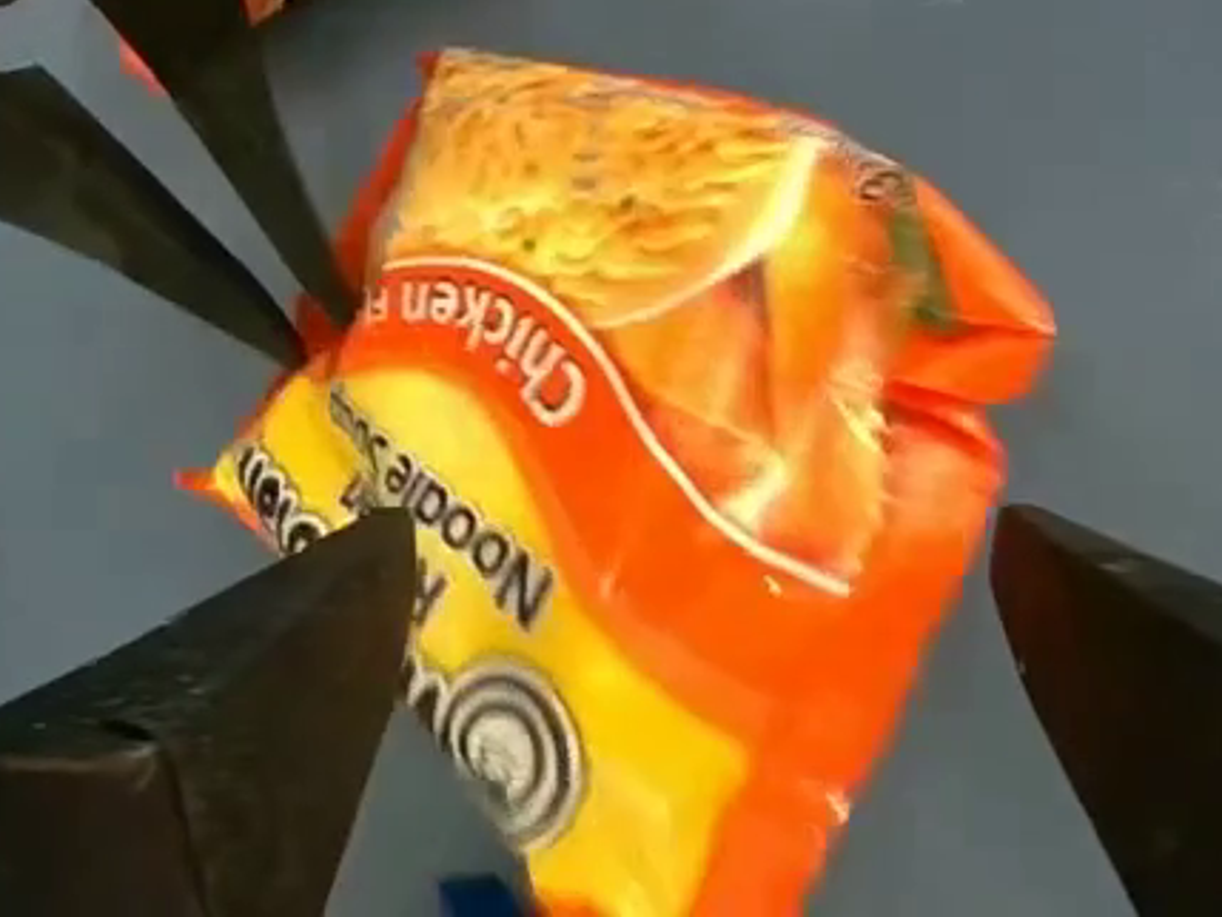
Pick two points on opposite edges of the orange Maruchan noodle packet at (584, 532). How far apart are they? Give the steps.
Physical size ≈ 9.5 cm
Edge pixels: (462, 766), (803, 118)
Size in pixels = sqrt((803 - 462)^2 + (766 - 118)^2) = 732 px
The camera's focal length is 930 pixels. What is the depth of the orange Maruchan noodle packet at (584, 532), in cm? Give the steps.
Depth = focal length * physical size / size in pixels = 930 * 9.5 / 732 = 12.1 cm
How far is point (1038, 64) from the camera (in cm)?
16.2
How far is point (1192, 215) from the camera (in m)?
0.146
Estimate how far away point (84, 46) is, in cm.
26.9
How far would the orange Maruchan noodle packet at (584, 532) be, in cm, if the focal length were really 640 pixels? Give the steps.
Depth = focal length * physical size / size in pixels = 640 * 9.5 / 732 = 8.3 cm
